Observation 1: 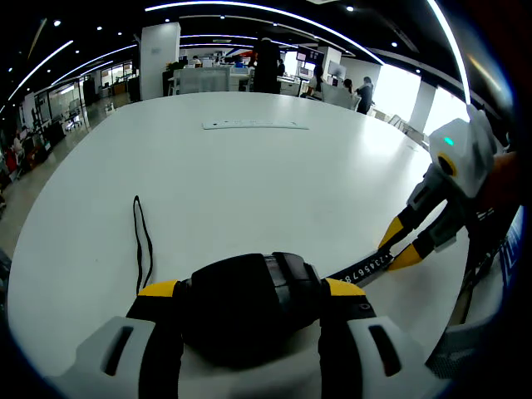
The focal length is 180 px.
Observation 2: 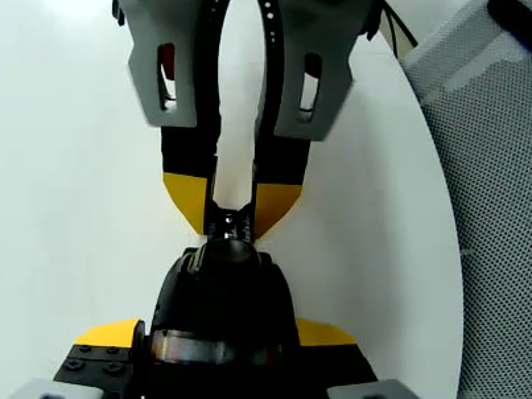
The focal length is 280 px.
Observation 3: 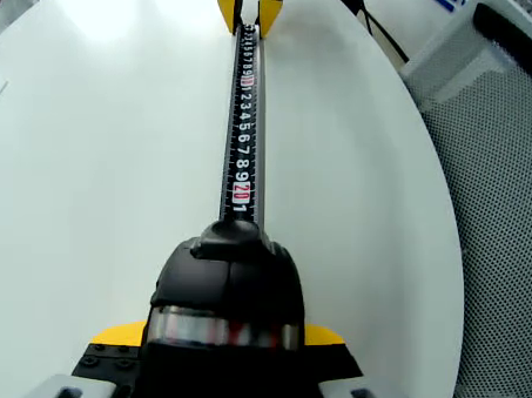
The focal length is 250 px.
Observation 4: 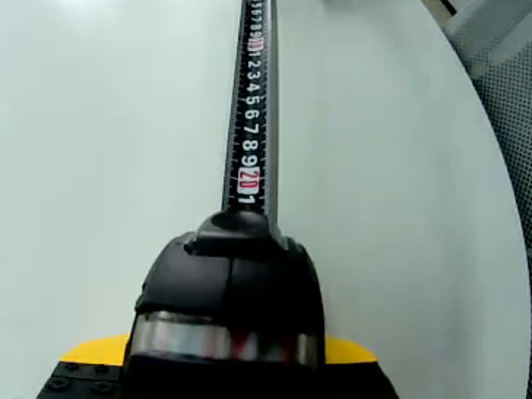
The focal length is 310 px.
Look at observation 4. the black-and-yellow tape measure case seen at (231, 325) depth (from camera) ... 6.3 centimetres
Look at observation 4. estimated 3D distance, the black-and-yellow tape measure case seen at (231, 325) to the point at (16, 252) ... 15.6 centimetres
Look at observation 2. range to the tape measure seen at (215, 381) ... 6.2 centimetres
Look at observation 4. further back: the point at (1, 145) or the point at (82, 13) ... The point at (82, 13)
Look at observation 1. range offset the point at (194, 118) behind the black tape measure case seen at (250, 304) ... 37.4 centimetres
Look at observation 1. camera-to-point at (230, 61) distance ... 436.4 centimetres
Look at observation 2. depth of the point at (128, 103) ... 18.4 centimetres
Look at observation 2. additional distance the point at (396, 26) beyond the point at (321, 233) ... 152.8 centimetres
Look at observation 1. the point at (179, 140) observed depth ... 32.9 centimetres
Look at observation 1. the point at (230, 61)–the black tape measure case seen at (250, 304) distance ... 646.3 centimetres
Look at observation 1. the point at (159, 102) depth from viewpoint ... 61.3 centimetres
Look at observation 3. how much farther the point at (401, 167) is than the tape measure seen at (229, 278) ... 11.3 centimetres
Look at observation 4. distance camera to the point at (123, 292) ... 13.3 centimetres
